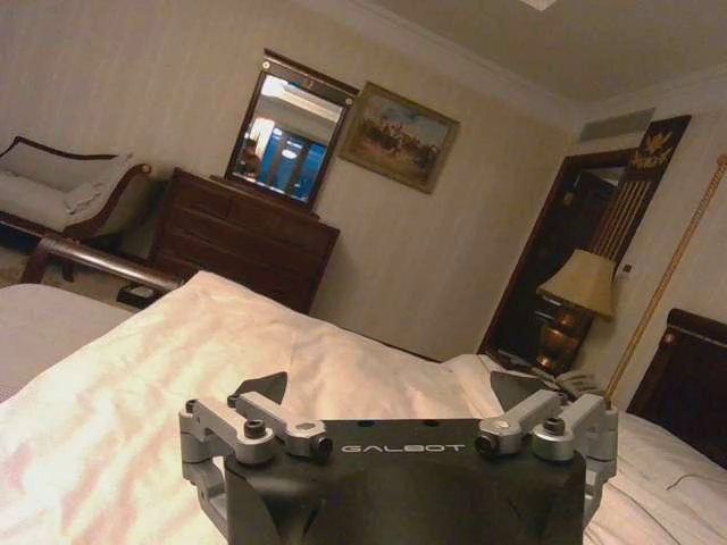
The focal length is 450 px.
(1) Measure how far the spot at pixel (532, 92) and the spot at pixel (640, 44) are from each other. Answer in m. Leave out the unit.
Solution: 1.06
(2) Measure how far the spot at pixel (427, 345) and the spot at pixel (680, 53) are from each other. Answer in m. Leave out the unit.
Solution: 2.55
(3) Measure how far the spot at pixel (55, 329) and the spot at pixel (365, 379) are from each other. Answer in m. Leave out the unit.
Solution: 0.87
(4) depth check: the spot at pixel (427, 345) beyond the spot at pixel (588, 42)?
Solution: Yep
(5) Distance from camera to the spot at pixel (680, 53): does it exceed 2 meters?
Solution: Yep
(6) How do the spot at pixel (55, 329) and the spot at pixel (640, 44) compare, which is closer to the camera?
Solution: spot at pixel (55, 329)
